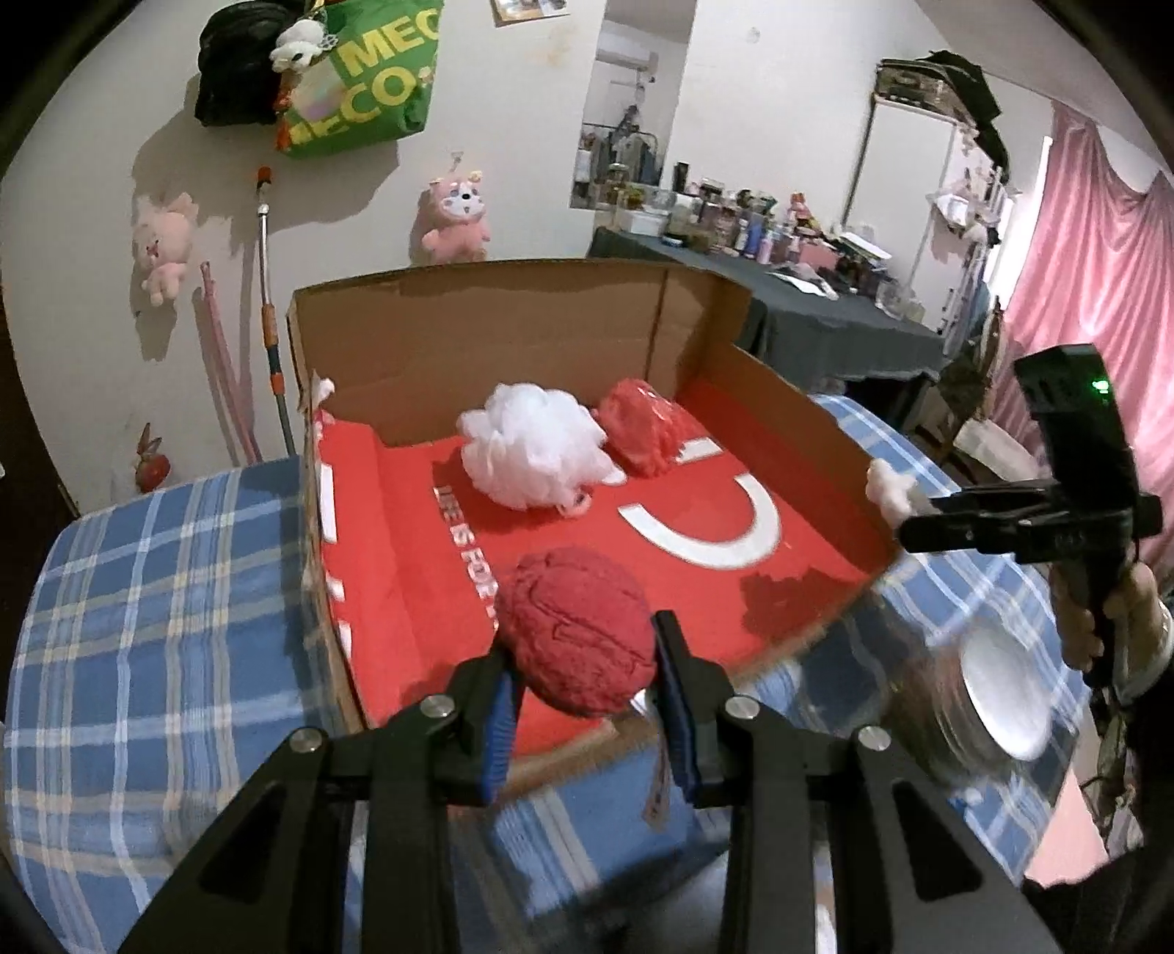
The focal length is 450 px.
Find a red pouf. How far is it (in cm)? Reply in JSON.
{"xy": [640, 435], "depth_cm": 32.9}
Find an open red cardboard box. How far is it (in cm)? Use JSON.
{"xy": [412, 588], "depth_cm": 23.2}
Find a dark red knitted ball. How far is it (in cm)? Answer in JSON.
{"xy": [577, 641], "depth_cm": 9.2}
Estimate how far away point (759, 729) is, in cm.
6.9
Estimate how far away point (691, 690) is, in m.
0.084
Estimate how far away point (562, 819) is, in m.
0.155
